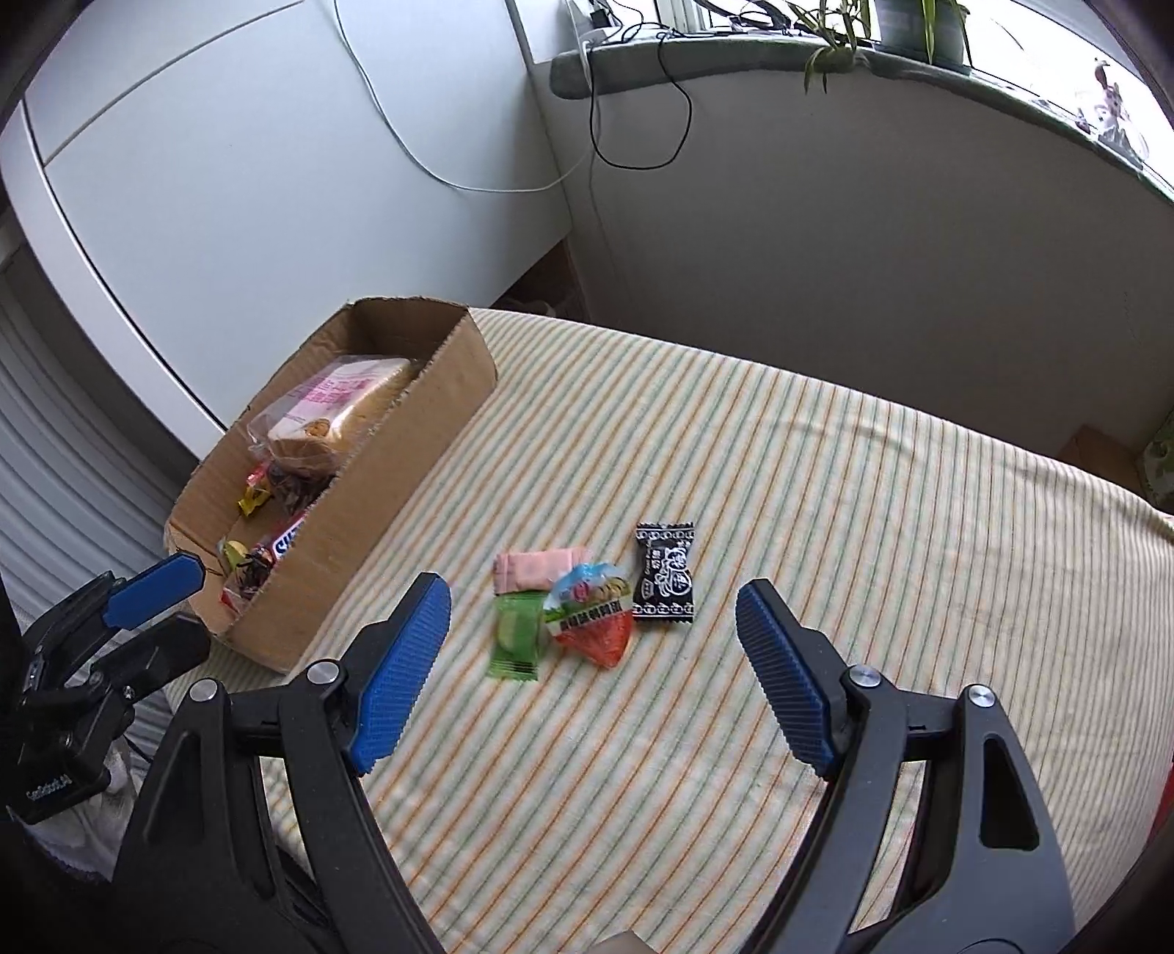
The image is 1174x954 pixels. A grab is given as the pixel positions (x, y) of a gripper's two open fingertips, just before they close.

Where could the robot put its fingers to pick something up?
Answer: [[533, 619], [709, 567]]

